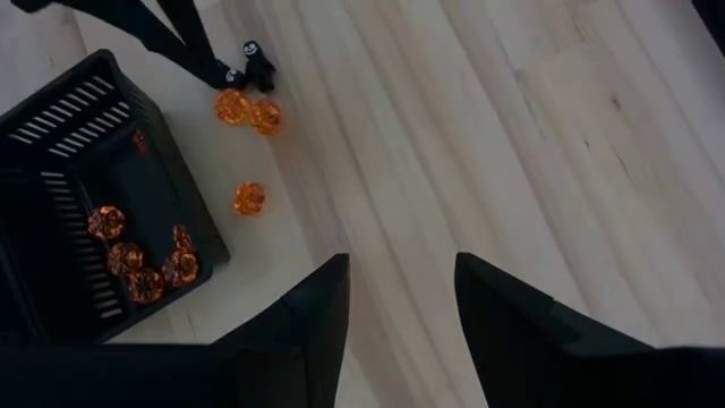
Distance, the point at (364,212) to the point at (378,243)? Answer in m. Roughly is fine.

0.02 meters

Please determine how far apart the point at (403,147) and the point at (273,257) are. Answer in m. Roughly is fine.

0.11 meters

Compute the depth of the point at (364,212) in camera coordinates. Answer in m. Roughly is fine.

0.24 meters

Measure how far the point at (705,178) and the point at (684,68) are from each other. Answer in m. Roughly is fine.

0.07 meters

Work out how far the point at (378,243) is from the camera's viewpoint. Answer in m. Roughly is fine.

0.24 meters

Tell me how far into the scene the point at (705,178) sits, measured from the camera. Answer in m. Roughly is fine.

0.21 meters

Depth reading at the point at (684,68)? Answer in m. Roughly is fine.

0.22 meters

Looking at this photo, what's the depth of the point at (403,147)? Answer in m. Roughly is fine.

0.24 meters

